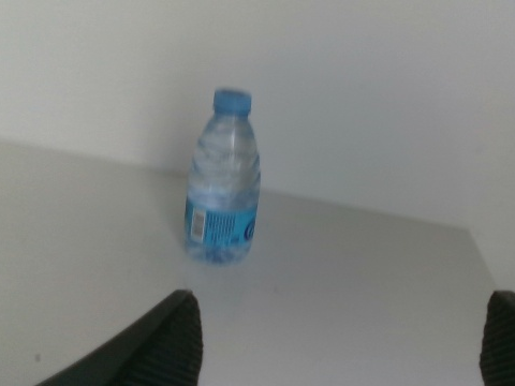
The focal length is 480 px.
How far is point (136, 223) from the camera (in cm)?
51.1
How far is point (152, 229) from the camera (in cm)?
50.6
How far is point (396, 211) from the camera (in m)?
0.656
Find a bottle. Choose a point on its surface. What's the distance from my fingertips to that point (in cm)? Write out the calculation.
Where the fingertips would meet: pixel (342, 326), depth ≈ 11.9 cm
Bottle: pixel (223, 193), depth ≈ 43.5 cm
Forward = object depth − fingertip depth = 43.5 − 11.9 = 31.6 cm
Right of the fingertips ≈ -8.7 cm
Down from the fingertips ≈ -3.4 cm
Distance = √(forward² + right² + down²) = √(31.6² + (-8.7)² + (-3.4)²) = 33.0 cm
